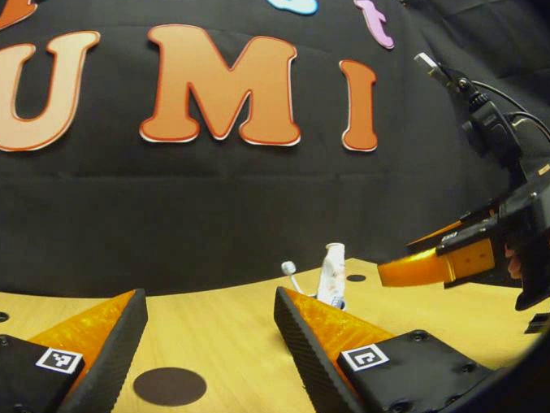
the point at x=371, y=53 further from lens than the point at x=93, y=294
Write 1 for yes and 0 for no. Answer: 1
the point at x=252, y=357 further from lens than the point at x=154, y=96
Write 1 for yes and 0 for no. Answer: 0
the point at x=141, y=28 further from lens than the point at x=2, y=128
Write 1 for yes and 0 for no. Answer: 1
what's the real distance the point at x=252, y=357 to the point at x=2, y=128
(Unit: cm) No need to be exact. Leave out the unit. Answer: 70
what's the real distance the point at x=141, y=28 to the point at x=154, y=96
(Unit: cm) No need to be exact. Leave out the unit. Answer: 21
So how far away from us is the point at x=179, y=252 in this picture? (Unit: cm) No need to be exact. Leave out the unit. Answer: 55
